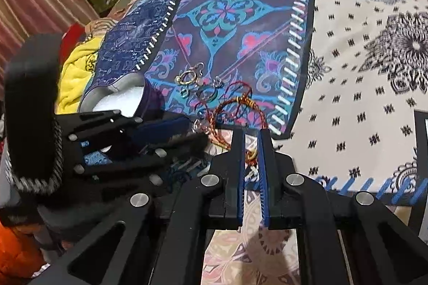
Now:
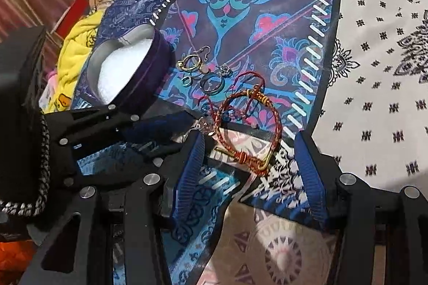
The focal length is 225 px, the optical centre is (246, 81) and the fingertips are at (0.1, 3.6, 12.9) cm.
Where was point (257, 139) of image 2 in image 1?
[247, 136]
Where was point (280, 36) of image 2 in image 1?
[263, 51]
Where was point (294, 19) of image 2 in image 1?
[274, 36]
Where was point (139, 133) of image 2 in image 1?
[142, 133]
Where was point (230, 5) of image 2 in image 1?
[220, 27]
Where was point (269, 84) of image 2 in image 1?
[255, 91]
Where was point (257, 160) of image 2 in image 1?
[247, 151]
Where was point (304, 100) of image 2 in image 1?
[286, 101]
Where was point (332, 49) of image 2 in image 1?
[307, 58]
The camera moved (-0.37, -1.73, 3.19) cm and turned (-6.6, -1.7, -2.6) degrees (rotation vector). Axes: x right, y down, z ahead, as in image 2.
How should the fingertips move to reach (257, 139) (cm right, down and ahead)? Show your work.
Match in image 1: (247, 136)
Lens distortion: small
With the camera's turn undone = (247, 136) rotated by (6.6, 1.7, 2.6) degrees = (252, 109)
Parallax in y = 109 − 139 = -30 px
Pixels from centre = 109 − 81 = 28 px
Depth = (focal length × move down − pixels from centre × move ahead) ÷ parallax = (225 × (-1.73) − 28 × 3.19) ÷ (-30) = (-389.25 − 89.32) ÷ (-30) = -478.57 ÷ (-30) = 16.0 cm
Right of the camera = (x − centre x) × depth ÷ focal length = (257 − 246) × 16.0 ÷ 225 = 0.8 cm
Down from the camera = (y − centre y) × depth ÷ focal length = (139 − 81) × 16.0 ÷ 225 = 4.1 cm
Offset = (right, down, depth) − fingertips = (0.8, 4.1, 16.0) − (0.1, 3.6, 12.9) = (0.7, 0.5, 3.1) cm
Between the fingers? no
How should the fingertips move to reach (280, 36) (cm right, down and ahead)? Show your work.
Match in image 1: (263, 51)
Lens distortion: too large to triangulate
Depth by eye ≈ 19.2 cm
Right of the camera = (x − centre x) × depth ÷ focal length = (280 − 246) × 19.2 ÷ 225 = 2.9 cm
Down from the camera = (y − centre y) × depth ÷ focal length = (36 − 81) × 19.2 ÷ 225 = -3.8 cm
Offset = (right, down, depth) − fingertips = (2.9, -3.8, 19.2) − (0.1, 3.6, 12.9) = (2.8, -7.4, 6.3) cm
Between the fingers? no
